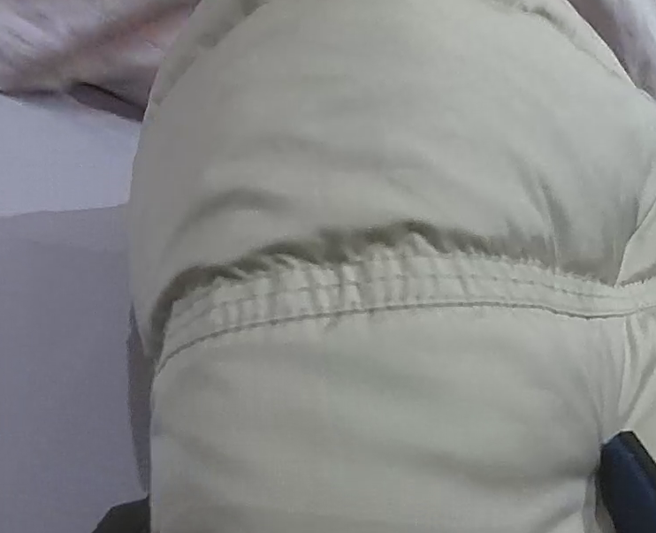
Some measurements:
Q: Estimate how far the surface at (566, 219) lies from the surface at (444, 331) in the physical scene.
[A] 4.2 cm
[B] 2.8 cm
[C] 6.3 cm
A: [A]
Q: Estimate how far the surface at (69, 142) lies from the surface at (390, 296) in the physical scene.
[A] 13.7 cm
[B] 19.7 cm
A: [B]
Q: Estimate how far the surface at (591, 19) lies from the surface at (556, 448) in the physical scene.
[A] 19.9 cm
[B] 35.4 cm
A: [B]
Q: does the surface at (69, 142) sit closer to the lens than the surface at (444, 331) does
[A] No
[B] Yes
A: [A]
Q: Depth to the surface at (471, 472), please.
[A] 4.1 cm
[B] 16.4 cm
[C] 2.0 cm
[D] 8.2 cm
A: [D]
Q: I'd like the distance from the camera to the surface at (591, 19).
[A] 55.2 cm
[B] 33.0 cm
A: [B]
